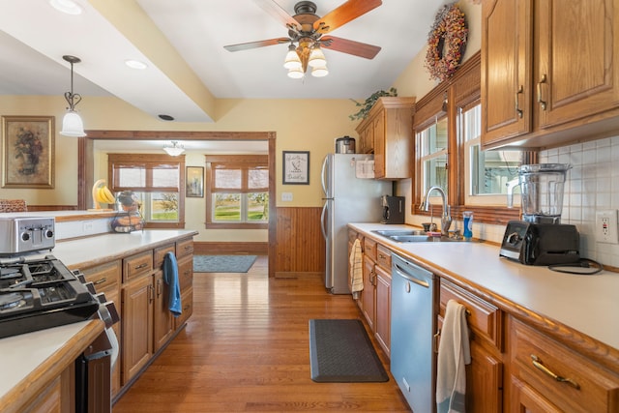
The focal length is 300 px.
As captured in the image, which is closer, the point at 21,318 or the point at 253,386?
the point at 21,318

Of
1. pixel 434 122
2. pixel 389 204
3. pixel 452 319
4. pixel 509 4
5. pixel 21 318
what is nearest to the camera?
pixel 21 318

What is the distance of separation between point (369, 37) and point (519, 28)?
5.95 ft

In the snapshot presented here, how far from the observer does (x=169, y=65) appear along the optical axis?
2.87 meters

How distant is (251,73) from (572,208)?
3.32m

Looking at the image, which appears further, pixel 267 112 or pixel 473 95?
pixel 267 112

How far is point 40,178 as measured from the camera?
4.27 meters

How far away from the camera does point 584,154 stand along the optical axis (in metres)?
1.29

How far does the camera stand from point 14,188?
4.25 metres

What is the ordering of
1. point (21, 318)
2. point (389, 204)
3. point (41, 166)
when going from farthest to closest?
point (41, 166) > point (389, 204) > point (21, 318)

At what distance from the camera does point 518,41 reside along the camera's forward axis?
4.09ft

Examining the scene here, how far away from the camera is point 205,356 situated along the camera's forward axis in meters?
2.22

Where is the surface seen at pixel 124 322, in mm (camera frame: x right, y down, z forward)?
(-1056, 661, 1696)

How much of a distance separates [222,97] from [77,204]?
8.65 ft

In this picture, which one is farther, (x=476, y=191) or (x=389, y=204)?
(x=389, y=204)

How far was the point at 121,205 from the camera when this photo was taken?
8.66 feet

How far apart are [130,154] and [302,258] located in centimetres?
527

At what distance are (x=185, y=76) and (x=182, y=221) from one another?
4.46m

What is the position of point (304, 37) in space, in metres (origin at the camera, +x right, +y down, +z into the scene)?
(-0.04, -1.29, 2.27)

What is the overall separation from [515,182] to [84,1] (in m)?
2.68

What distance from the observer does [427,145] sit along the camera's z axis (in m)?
3.02

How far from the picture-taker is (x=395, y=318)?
1.79 m

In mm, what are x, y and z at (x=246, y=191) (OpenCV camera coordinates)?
(-1495, -342, 7023)
